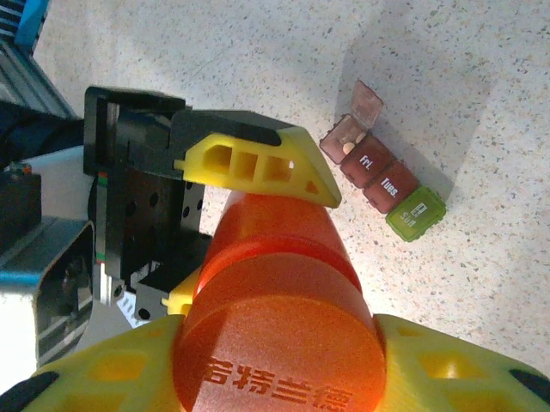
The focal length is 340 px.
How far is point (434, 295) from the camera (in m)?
0.28
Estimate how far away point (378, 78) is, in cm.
28.7
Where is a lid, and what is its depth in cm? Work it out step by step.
Location: (368, 103)
Endpoints: (353, 91), (376, 119)
Size in the image = sqrt((376 - 353)^2 + (119 - 91)^2) = 36 px
Real size: about 2.8 cm
Depth = focal length * real size / size in the image = 340 * 2.8 / 36 = 26.4 cm
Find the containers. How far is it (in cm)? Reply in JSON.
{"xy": [382, 184], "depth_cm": 27.2}
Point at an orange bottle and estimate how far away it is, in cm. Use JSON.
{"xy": [275, 257], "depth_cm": 8.5}
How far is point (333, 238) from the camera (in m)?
0.10
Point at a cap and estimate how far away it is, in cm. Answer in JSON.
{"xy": [279, 352], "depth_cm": 7.4}
